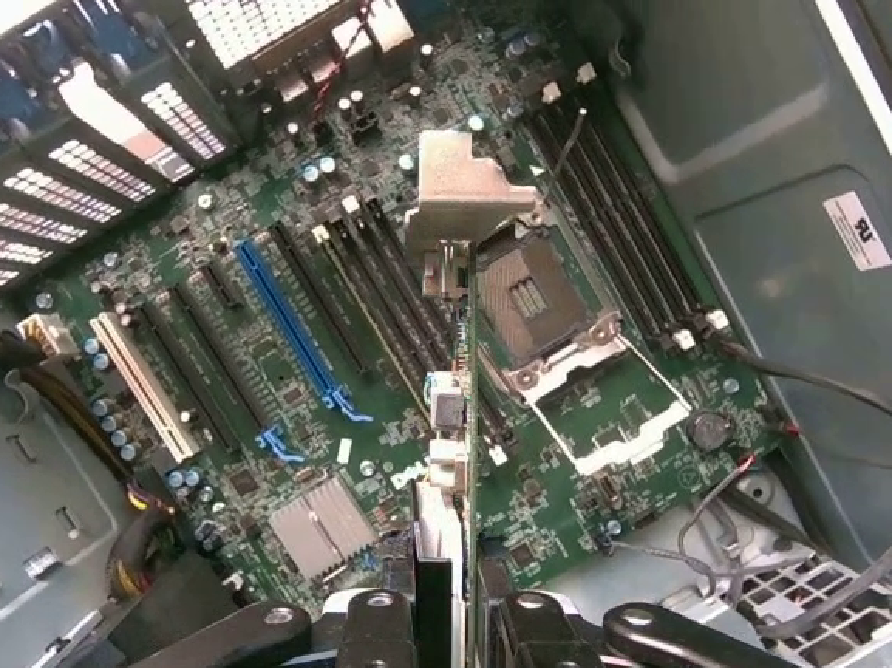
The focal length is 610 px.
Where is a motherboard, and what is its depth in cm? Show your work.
Location: (263, 340)
Edge pixels: (164, 482), (673, 211)
Span in pixels = sqrt((673 - 164)^2 + (482 - 211)^2) = 577 px
Actual span ≈ 30.9 cm
Depth = focal length * actual span / span in pixels = 610 * 30.9 / 577 = 32.7 cm
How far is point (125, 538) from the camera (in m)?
0.26
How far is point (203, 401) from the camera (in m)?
0.32
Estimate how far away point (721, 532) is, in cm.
35.8
